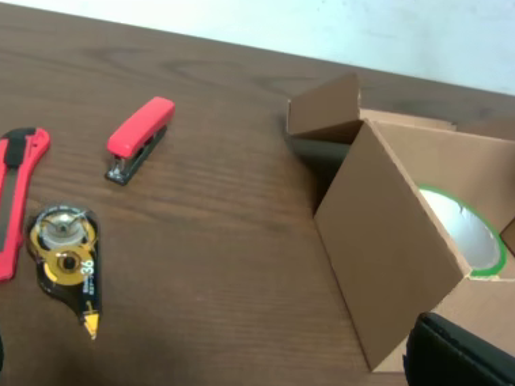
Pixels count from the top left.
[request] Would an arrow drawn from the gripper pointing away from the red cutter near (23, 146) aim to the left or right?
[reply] Right
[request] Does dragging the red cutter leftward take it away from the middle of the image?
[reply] Yes
